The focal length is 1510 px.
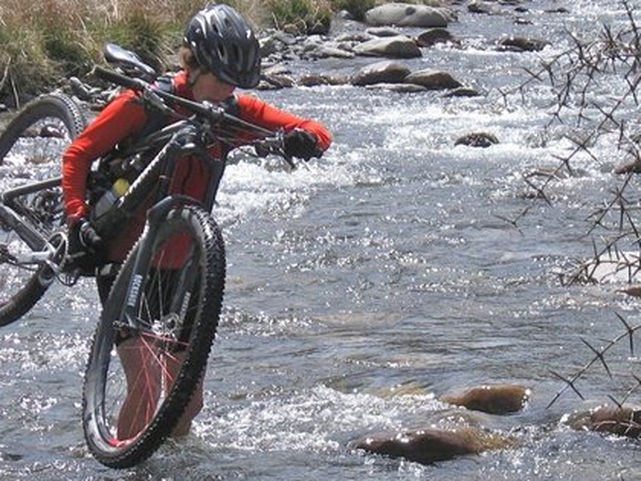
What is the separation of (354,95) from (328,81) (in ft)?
2.41

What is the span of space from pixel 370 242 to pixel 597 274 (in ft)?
4.89

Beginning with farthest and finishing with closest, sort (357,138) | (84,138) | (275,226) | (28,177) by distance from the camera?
(357,138) > (275,226) > (28,177) > (84,138)

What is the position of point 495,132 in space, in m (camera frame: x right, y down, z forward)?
(1.53, -0.95, 13.33)

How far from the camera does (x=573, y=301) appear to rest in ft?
26.7

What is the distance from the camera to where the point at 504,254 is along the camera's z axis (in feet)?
30.4

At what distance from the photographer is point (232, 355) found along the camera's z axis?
7208 millimetres

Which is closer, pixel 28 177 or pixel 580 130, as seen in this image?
pixel 28 177

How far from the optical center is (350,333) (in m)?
7.58

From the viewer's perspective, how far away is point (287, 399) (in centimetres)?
651

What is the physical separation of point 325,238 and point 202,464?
4099mm

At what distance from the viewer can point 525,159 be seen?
12275 millimetres

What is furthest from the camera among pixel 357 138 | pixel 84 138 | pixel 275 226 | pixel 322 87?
pixel 322 87

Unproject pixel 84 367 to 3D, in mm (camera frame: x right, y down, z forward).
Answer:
(-1092, 588, 6970)

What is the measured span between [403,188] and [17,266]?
475 centimetres

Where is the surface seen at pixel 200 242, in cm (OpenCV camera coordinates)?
(-42, 1, 532)

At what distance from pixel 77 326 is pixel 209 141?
92.7 inches

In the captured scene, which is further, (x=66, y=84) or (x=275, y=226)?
(x=66, y=84)

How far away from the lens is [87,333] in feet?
24.7

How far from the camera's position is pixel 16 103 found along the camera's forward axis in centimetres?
1381

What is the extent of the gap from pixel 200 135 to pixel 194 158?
24 centimetres

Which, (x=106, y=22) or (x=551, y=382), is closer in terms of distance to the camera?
(x=551, y=382)

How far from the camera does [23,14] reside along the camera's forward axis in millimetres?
14586
